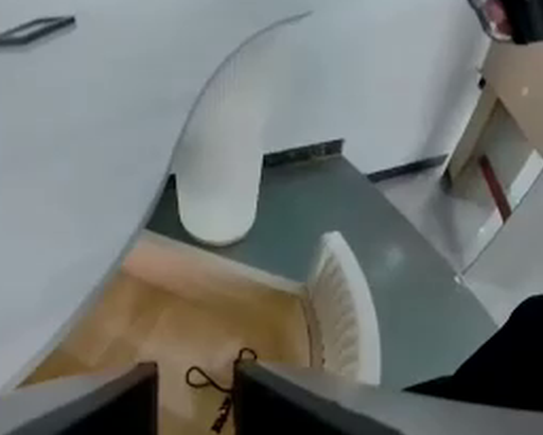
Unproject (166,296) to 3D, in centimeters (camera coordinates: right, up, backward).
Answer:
(-13.9, -10.8, -41.0)

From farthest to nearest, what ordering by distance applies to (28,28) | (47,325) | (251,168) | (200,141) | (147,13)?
(251,168), (200,141), (147,13), (28,28), (47,325)

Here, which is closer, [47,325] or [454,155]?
[47,325]

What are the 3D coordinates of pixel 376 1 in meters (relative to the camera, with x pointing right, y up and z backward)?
(0.456, 0.857, -1.154)

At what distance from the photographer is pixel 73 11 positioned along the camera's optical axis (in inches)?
27.20

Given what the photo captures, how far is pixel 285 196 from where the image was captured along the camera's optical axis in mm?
1406

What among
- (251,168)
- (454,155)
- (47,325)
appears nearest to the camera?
(47,325)

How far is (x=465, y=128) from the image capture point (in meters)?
2.00

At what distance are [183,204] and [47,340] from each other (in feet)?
3.21

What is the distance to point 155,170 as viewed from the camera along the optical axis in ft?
0.71

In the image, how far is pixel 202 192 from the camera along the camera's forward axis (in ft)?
3.27

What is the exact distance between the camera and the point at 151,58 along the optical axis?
0.38m

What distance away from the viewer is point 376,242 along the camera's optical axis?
4.278 feet

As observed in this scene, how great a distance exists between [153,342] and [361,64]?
1.39 metres

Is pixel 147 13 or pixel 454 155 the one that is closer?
pixel 147 13

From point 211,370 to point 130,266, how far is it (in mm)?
172

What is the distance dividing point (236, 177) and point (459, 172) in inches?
65.80

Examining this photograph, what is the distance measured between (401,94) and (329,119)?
448 millimetres

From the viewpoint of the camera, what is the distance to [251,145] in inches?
37.31

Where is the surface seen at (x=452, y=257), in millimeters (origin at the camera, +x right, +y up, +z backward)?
(954, -209, -1634)

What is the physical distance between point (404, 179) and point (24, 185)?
6.813 ft

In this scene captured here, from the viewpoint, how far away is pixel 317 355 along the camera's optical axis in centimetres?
28.5

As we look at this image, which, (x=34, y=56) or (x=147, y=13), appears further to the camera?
(x=147, y=13)
